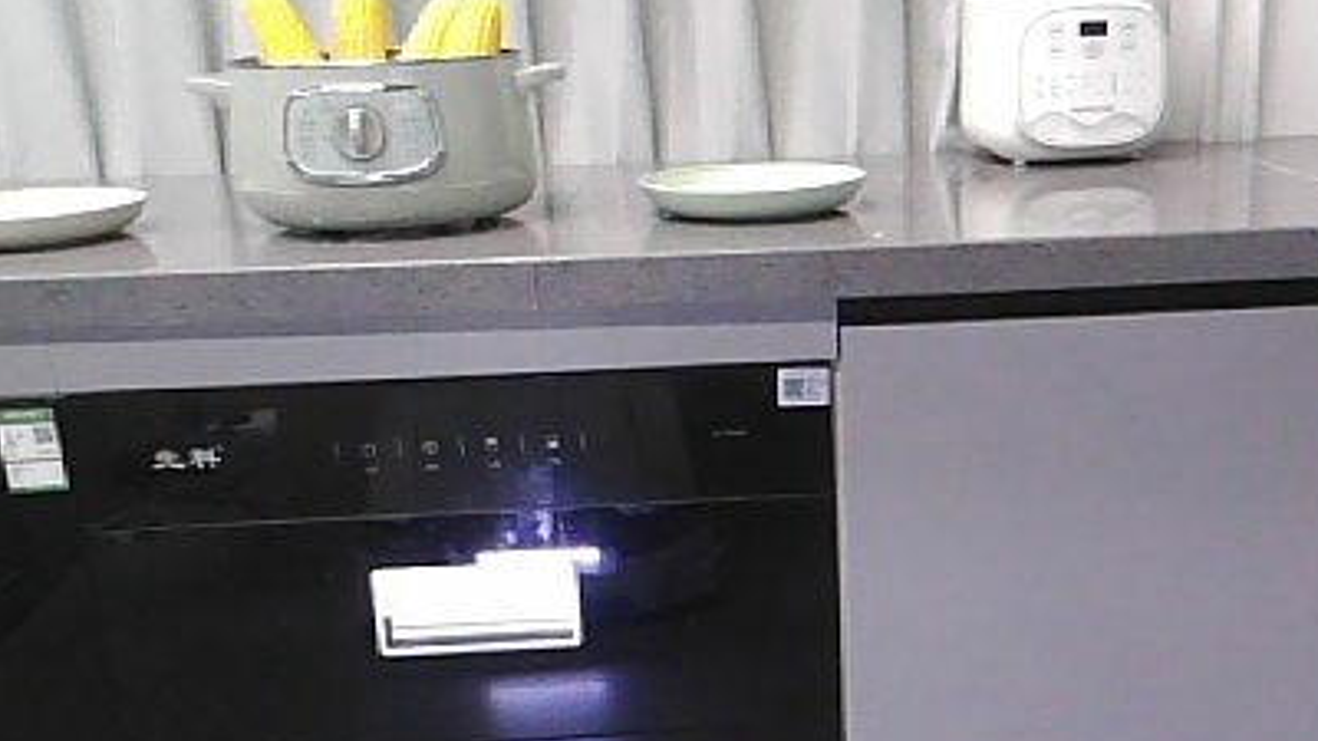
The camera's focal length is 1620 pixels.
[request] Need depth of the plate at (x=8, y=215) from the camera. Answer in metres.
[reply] Roughly 1.37 m
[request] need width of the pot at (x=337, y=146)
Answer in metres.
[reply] Roughly 0.12 m
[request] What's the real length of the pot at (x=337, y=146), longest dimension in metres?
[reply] Roughly 0.24 m
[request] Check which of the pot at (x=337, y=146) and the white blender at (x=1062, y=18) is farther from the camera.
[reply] The white blender
